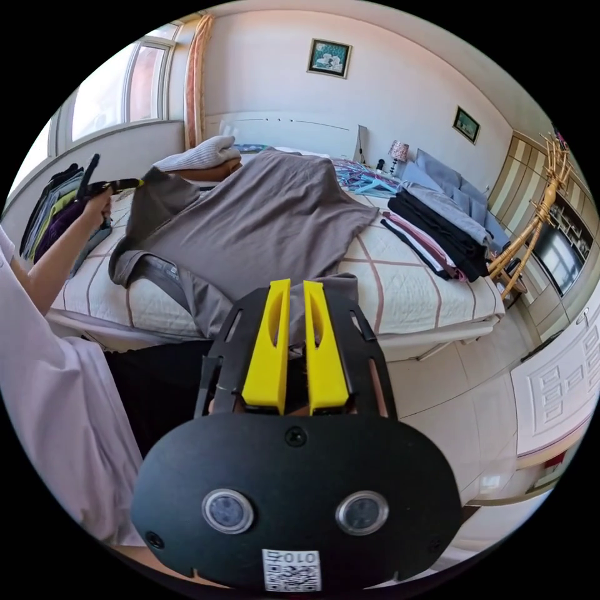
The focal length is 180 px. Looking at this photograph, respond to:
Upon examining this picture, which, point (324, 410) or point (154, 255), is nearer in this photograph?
point (324, 410)

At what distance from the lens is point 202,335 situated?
0.310 m

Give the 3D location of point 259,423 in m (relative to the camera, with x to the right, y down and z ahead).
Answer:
(-0.013, 0.037, 0.048)

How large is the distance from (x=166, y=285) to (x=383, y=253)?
49.4cm

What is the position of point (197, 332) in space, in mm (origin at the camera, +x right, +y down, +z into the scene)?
(-203, 50, 308)

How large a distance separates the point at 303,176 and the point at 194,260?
0.438 m

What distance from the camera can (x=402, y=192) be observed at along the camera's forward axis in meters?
0.427

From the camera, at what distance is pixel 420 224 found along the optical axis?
400 millimetres

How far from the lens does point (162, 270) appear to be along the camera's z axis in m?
0.268

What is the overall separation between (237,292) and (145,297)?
210mm

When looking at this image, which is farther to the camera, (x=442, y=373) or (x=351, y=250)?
(x=442, y=373)

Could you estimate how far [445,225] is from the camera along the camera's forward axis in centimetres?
33.1

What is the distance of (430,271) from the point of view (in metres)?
0.399

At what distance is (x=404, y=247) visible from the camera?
0.450 metres

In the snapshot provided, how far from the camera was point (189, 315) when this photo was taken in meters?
0.293

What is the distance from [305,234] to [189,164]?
585mm

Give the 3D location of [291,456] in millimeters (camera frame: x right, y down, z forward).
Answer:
(-3, 43, 40)

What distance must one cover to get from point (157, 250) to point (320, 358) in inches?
17.59

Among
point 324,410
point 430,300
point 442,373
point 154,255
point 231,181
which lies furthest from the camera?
point 442,373

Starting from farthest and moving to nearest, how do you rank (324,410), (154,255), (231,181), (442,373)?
1. (442,373)
2. (231,181)
3. (154,255)
4. (324,410)

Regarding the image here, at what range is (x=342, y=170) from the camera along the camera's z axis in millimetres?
828

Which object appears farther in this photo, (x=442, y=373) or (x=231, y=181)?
(x=442, y=373)

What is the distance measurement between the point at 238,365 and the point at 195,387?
0.670 feet
